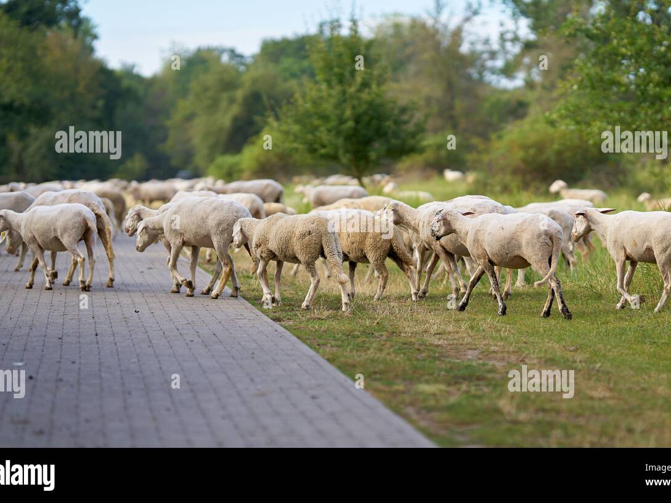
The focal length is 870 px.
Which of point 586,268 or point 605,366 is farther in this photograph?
point 586,268

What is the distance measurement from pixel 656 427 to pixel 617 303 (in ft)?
21.5

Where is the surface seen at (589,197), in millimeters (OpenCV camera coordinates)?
(9086, -1927, 30831)

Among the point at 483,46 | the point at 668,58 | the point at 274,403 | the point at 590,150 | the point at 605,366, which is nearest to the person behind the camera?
the point at 274,403

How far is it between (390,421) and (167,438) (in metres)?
1.60

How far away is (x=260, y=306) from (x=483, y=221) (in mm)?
3508

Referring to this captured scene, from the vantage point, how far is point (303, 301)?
43.7 ft

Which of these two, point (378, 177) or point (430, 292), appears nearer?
point (430, 292)

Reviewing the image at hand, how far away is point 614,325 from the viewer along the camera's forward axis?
11.0m

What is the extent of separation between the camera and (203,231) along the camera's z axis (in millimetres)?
13760

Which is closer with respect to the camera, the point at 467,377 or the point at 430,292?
the point at 467,377

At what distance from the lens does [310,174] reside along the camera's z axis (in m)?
68.7

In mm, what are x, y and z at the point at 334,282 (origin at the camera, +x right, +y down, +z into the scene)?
(-22, 579, 16117)

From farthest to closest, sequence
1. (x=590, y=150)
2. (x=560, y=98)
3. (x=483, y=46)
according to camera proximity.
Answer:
(x=483, y=46) → (x=560, y=98) → (x=590, y=150)

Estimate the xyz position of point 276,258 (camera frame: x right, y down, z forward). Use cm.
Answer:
(-87, 10, 1287)

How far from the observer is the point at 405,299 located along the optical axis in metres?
13.9

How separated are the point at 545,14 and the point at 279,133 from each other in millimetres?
23308

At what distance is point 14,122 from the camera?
6647cm

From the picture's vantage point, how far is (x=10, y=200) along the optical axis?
18247 millimetres

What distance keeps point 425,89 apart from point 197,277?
53.1 m

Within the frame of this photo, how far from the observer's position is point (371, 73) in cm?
3344

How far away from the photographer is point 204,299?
1377 cm

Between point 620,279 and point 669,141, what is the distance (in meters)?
15.4
